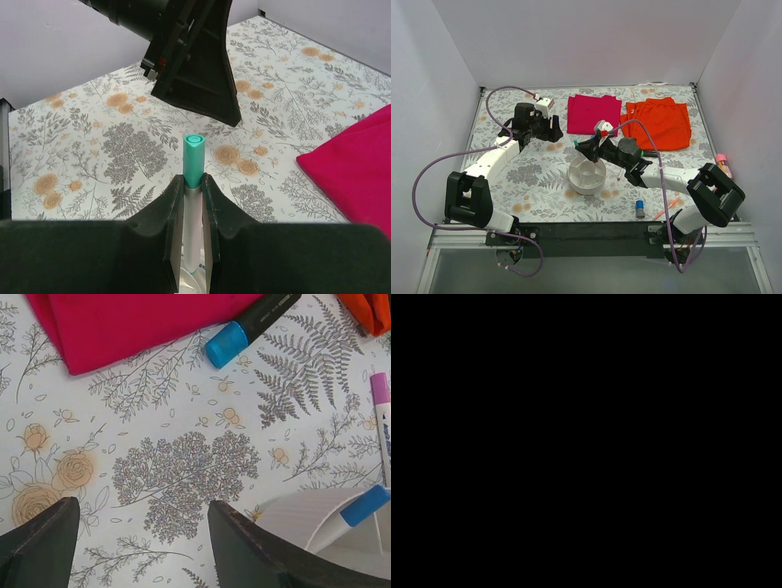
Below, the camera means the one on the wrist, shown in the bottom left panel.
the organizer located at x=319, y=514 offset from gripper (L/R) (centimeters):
11 to the right
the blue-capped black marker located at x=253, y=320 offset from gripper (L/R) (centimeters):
9 to the right
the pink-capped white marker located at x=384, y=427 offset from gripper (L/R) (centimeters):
23 to the right
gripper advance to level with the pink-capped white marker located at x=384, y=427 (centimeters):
17
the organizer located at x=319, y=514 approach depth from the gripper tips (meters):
0.04
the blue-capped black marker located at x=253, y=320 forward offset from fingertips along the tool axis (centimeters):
21
